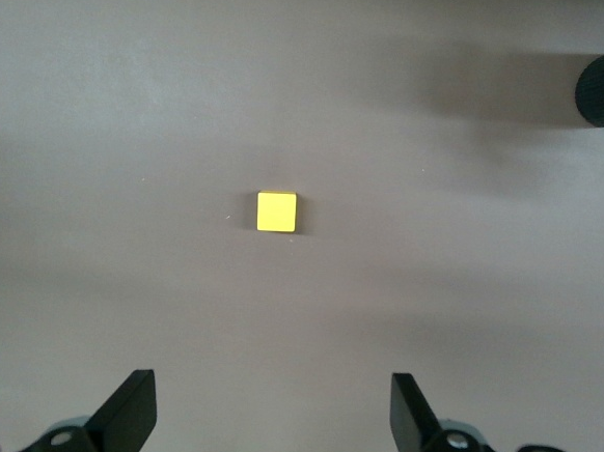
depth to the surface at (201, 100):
554 millimeters
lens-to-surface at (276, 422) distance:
630 millimeters
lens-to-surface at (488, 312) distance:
599 millimeters
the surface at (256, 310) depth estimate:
601 millimeters
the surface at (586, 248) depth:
583 millimeters
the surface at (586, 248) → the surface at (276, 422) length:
541 millimeters
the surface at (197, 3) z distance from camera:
535 millimeters
